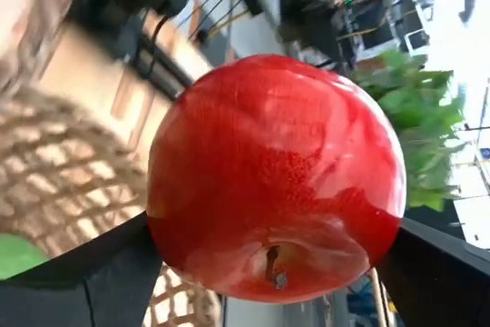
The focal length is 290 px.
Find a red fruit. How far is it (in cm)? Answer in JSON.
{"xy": [276, 207], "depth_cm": 7.0}
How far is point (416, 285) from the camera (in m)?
0.08
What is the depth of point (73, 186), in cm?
23.4
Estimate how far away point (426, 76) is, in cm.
35.3
